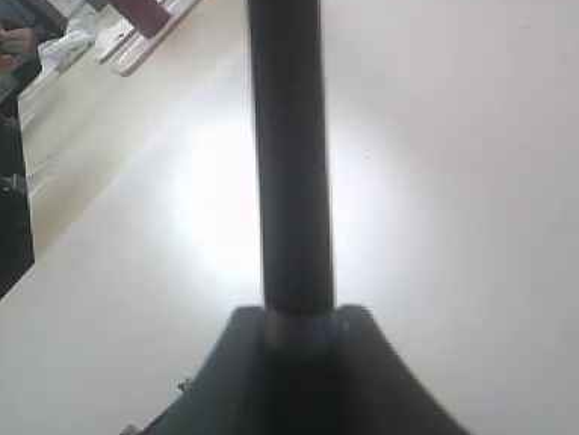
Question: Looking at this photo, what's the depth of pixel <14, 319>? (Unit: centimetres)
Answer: The depth is 90.3 centimetres.

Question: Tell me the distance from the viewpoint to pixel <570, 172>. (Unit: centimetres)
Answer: 39.7 centimetres or so.

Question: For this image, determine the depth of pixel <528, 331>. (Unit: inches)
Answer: That's 13.8 inches.

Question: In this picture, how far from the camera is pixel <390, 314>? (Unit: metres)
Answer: Its depth is about 0.427 metres.

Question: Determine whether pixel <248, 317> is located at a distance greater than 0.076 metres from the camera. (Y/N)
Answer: Y.

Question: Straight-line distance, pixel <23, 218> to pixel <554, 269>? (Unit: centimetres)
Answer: Looks like 104.7 centimetres.

